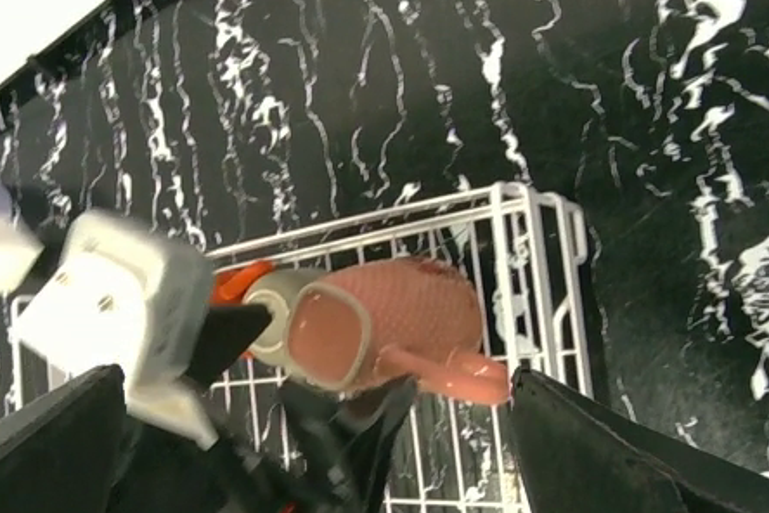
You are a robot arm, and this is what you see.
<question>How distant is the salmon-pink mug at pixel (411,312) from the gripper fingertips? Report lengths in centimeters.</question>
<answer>Distance is 19.9 cm.</answer>
